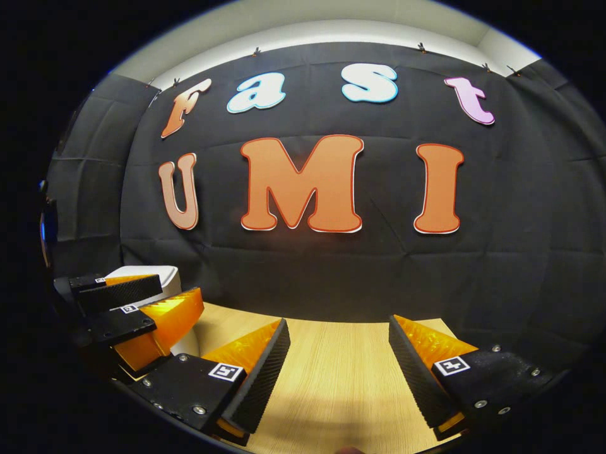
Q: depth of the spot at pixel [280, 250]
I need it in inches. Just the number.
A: 23
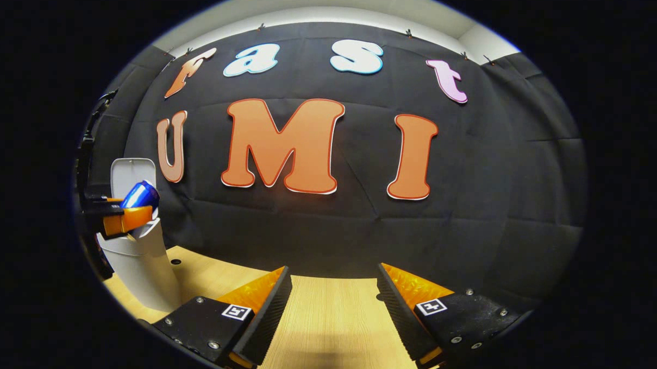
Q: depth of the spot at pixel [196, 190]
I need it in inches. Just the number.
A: 19
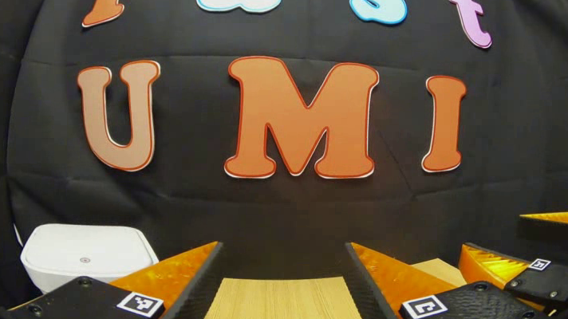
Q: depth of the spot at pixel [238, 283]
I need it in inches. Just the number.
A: 26
